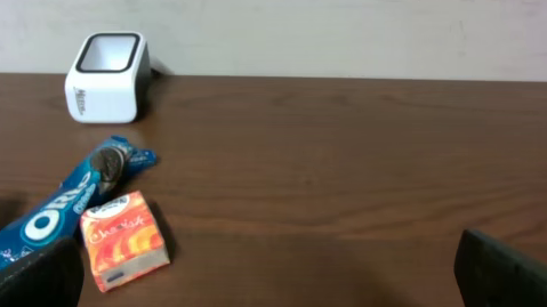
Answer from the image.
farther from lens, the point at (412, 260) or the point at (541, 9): the point at (541, 9)
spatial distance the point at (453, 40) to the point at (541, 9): 12.5 cm
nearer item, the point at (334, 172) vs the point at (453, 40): the point at (334, 172)
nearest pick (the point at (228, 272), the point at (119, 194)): the point at (228, 272)
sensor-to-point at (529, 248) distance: 31.6 cm
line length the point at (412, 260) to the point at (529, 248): 10.2 cm
